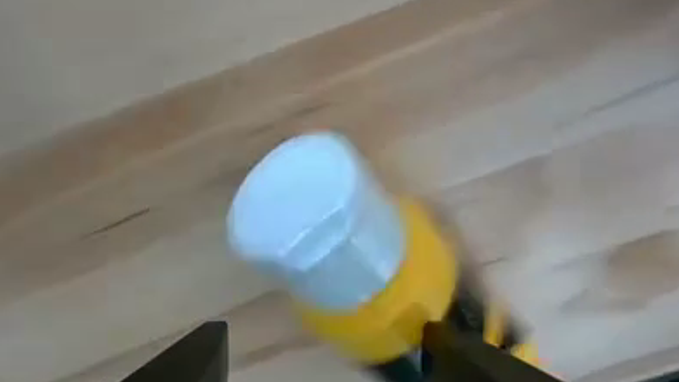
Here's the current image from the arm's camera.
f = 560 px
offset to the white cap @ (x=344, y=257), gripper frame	right: 0.2 centimetres, up: 1.9 centimetres, back: 0.3 centimetres
